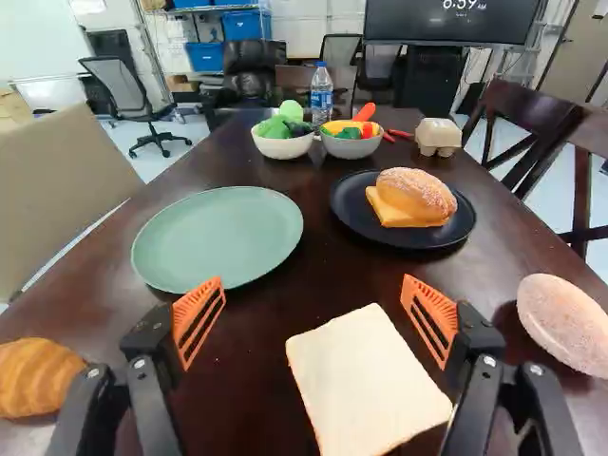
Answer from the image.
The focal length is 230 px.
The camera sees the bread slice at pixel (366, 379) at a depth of 198 millimetres.
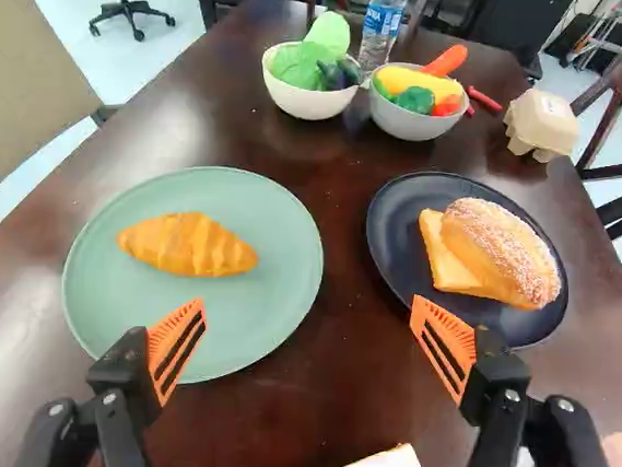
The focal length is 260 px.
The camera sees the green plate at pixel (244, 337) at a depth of 239 millimetres.
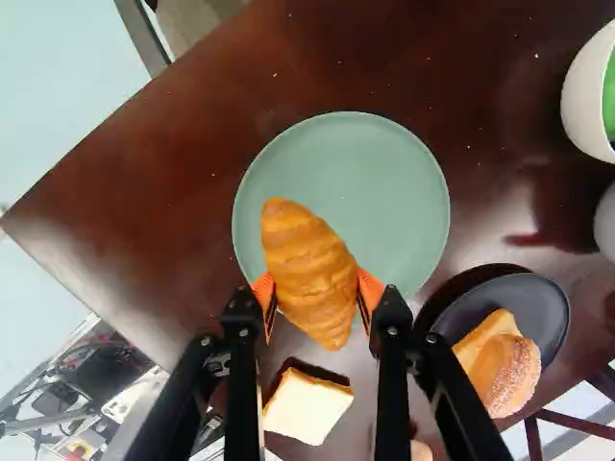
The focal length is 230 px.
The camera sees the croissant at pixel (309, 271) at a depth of 152 millimetres.
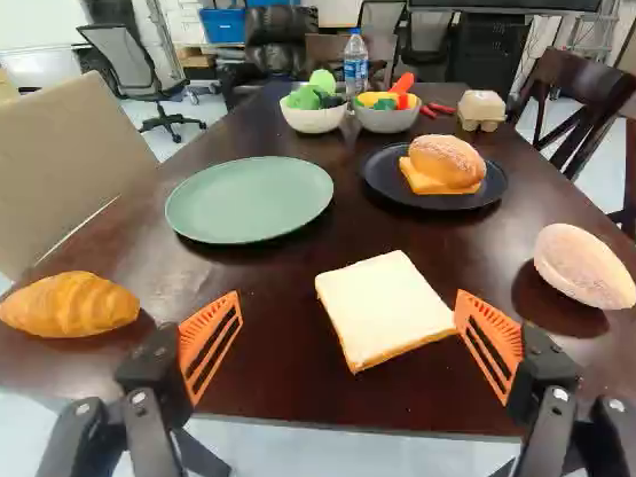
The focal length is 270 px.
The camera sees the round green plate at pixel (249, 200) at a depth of 462 millimetres.
